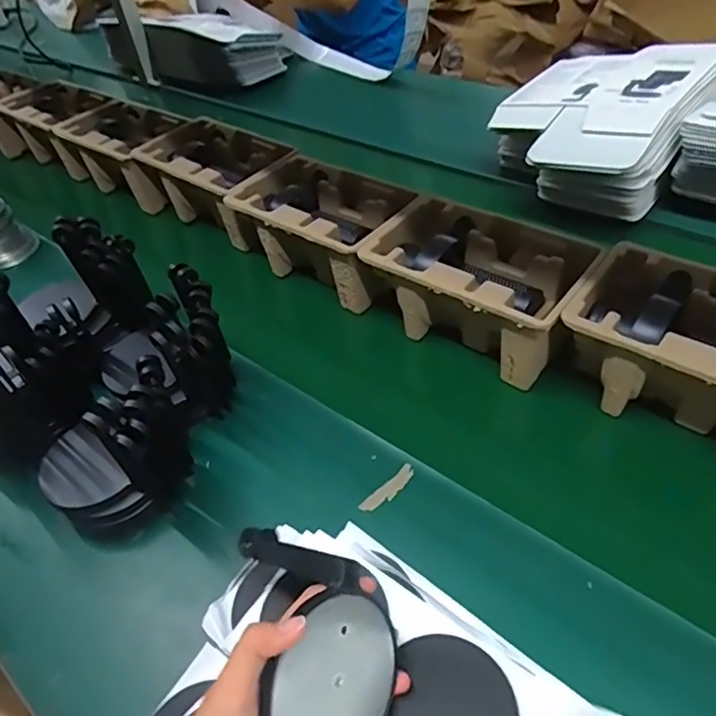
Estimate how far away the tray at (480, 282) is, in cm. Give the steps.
Edges: (365, 240), (566, 334)
Actual size ≈ 24.9 cm
Size in the image = √((566 − 365)² + (334 − 240)²) = 222 px
Focal length ≈ 560 px
Distance from the camera = focal length × actual size ÷ size in the image = 560 × 24.9 ÷ 222 = 62.8 cm
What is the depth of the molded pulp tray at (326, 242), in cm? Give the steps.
Edges: (224, 200), (415, 194)
Actual size ≈ 25.0 cm
Size in the image = √((415 − 224)² + (200 − 194)²) = 191 px
Distance from the camera = focal length × actual size ÷ size in the image = 560 × 25.0 ÷ 191 = 73.3 cm
